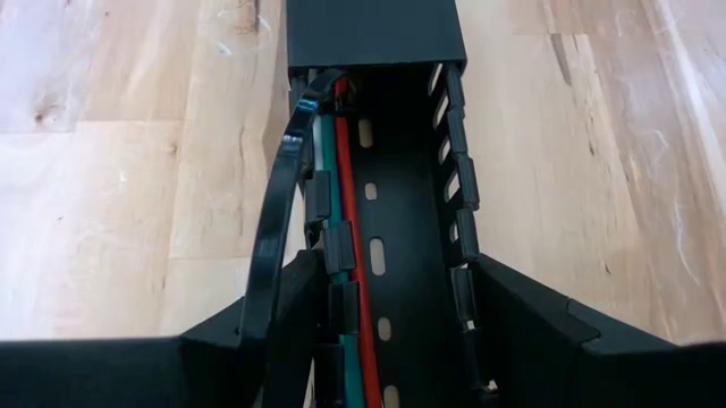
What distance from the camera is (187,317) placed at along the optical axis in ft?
0.402

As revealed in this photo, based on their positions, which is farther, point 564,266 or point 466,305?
point 564,266

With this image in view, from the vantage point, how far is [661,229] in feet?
0.450

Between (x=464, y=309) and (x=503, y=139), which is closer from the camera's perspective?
(x=464, y=309)

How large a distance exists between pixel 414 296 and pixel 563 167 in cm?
8.2

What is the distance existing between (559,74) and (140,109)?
177 mm

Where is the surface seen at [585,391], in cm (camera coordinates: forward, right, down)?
(5.8, 3.5, 2.9)

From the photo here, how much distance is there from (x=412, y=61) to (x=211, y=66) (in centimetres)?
9.5

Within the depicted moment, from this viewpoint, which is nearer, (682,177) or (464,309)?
(464,309)

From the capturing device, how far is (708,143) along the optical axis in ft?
0.491

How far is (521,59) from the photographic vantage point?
0.529ft

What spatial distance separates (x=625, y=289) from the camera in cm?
13.0

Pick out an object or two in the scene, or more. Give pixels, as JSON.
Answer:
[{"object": "cables", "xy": [345, 204]}, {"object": "black ziptie", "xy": [284, 194]}]

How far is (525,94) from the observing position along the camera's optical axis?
0.155 metres

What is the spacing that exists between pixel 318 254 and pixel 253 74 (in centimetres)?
9.4

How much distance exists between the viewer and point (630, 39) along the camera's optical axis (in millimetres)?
167

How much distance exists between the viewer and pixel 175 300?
4.89 inches

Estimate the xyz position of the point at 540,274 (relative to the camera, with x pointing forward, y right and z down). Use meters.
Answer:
(0.131, 0.062, 0.024)
